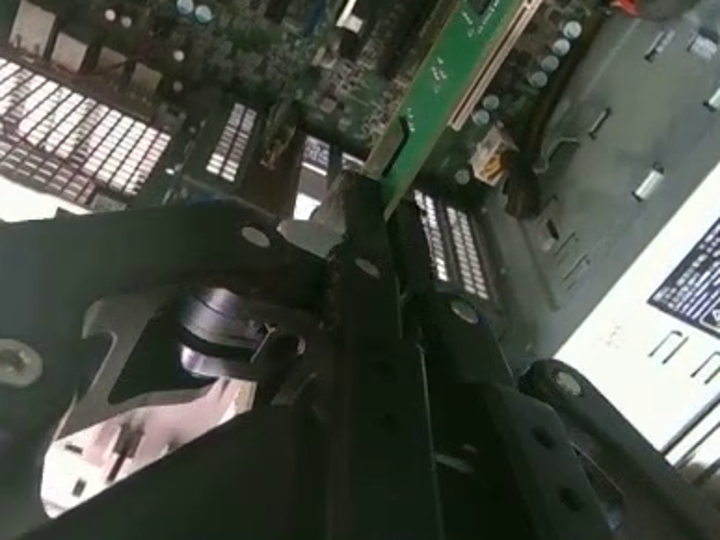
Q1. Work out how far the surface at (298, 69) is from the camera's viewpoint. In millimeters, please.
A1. 368 mm, roughly.

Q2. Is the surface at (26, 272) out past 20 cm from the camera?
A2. no

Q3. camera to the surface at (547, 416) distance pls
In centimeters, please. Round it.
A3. Somewhere near 10 cm.

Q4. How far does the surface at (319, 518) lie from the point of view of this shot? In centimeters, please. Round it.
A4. It's about 7 cm away.

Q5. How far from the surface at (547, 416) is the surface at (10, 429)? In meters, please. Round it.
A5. ~0.07 m

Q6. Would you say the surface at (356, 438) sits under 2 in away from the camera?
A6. no

